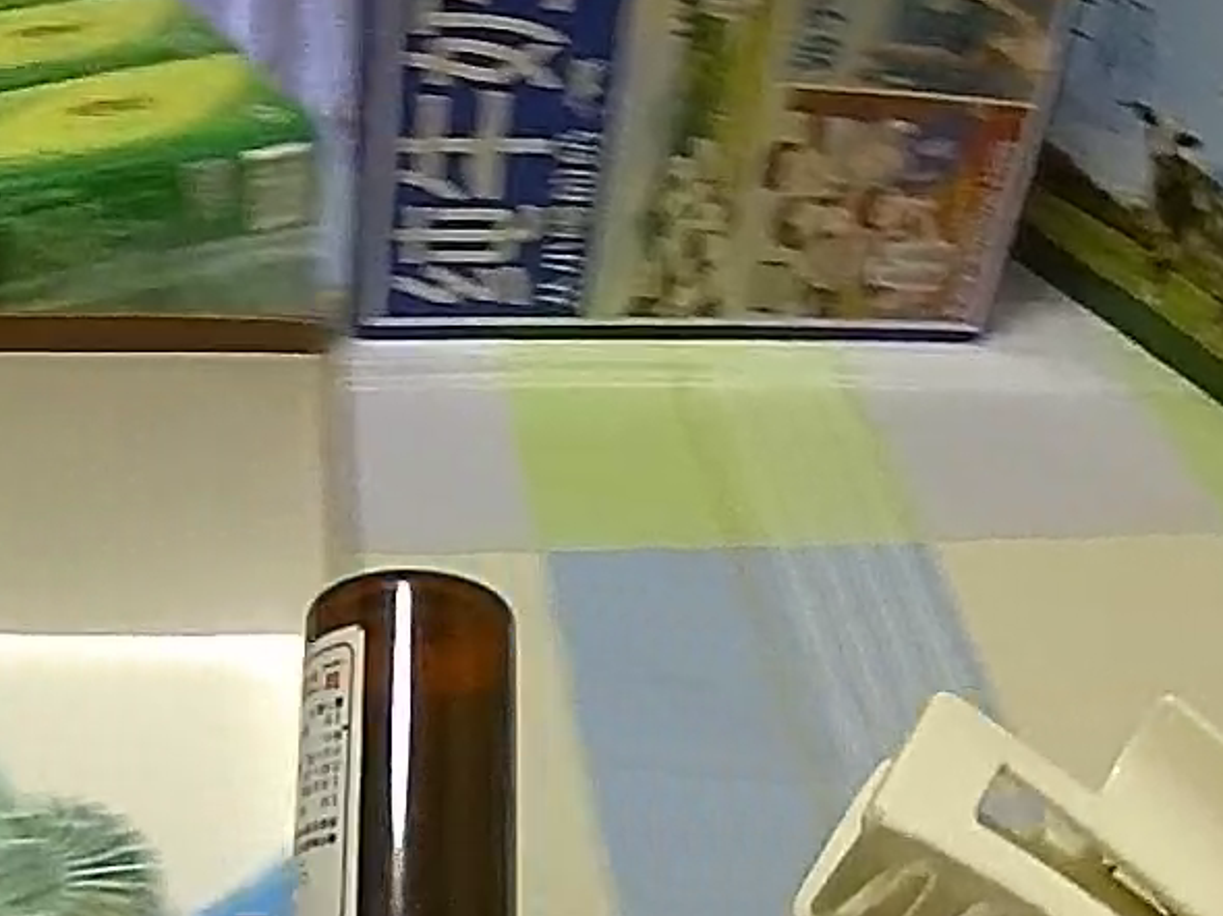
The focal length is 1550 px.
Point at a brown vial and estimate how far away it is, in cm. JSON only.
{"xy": [407, 699], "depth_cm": 15.0}
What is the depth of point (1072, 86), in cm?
64.6
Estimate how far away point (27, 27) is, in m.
0.603
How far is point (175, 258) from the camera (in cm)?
54.7
